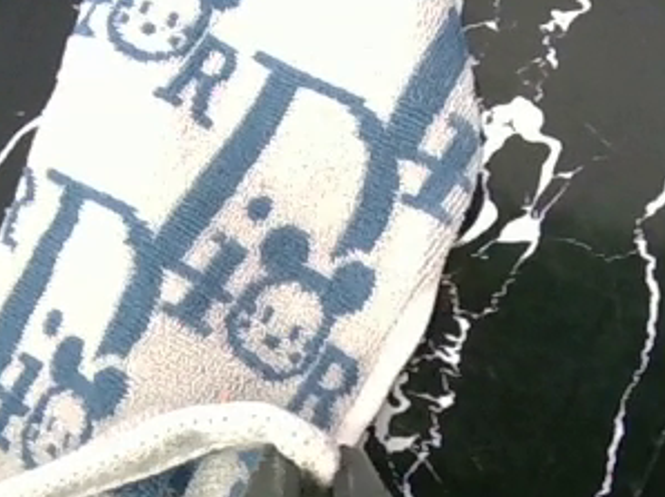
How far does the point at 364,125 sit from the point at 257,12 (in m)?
0.04

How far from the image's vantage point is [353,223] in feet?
0.72

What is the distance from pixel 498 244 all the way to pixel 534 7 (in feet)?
0.22

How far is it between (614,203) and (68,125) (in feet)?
0.47

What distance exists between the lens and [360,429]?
20.4 cm

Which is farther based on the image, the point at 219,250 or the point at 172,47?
the point at 172,47

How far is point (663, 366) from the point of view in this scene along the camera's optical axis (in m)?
0.19

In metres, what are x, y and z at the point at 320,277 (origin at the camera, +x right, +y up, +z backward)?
(-0.003, -0.007, -0.216)

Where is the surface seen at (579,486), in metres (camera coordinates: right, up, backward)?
(0.055, -0.053, -0.190)

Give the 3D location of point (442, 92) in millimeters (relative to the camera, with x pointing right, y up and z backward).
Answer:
(28, 39, -227)

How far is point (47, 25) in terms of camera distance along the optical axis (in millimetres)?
289

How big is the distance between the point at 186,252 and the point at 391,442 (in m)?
0.07

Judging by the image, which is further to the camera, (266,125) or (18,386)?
(266,125)

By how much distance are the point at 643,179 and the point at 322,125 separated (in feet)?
0.26

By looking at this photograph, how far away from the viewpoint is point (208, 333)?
211mm

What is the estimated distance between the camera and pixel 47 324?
0.22 meters

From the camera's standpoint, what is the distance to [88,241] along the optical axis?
224mm

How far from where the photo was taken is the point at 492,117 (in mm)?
230

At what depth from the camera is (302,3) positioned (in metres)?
0.24

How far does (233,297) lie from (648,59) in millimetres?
118

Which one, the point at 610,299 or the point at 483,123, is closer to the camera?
the point at 610,299
